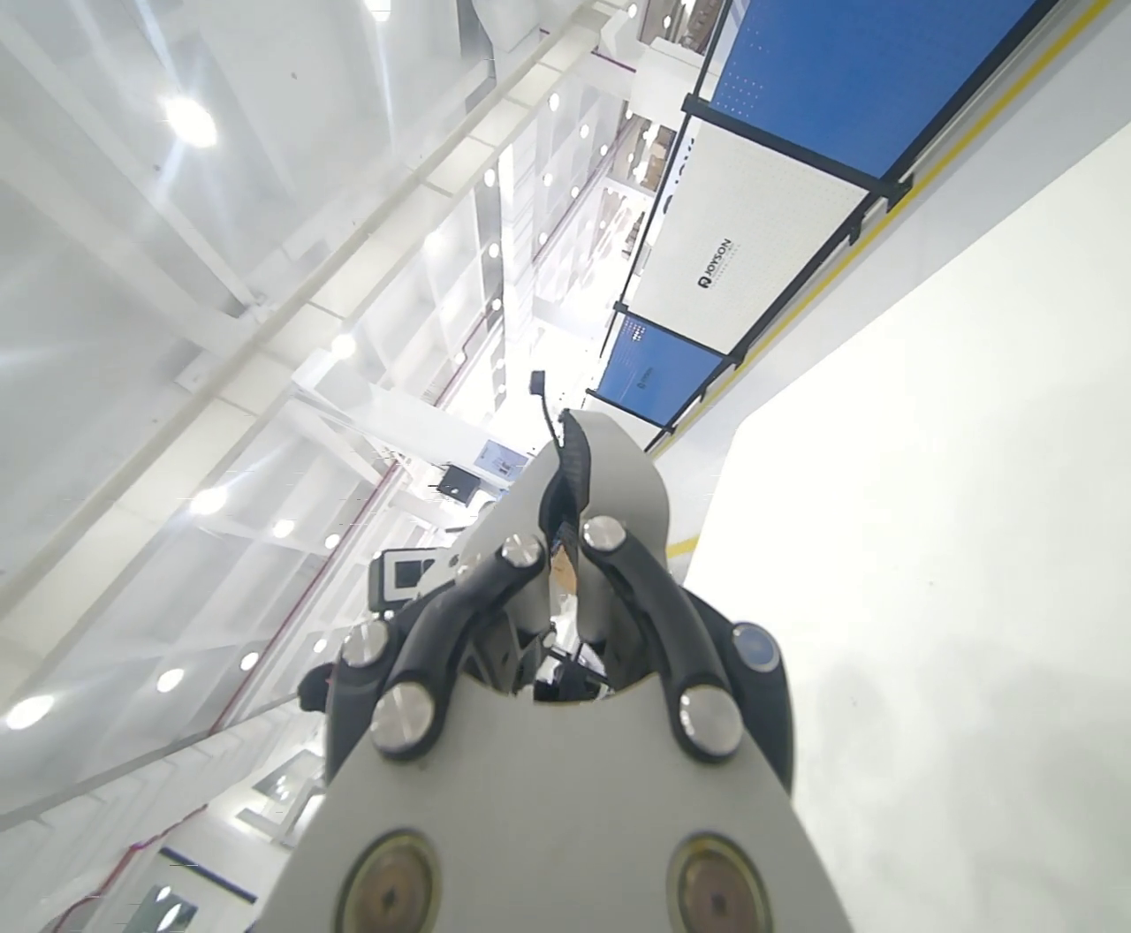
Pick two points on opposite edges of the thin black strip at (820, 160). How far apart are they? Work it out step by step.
Real size ≈ 103.4 cm
Edges: (684, 102), (896, 193)
Size in the image = √((896 - 684)² + (193 - 102)²) = 231 px
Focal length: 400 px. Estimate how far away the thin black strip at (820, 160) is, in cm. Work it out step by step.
Depth = focal length · real size / size in the image = 400 · 103.4 / 231 = 179.0 cm
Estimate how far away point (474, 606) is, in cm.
7.2
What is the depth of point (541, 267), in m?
5.80
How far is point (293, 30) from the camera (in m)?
2.55
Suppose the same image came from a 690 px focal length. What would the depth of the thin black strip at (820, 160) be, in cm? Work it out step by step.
Depth = focal length · real size / size in the image = 690 · 103.4 / 231 = 308.9 cm
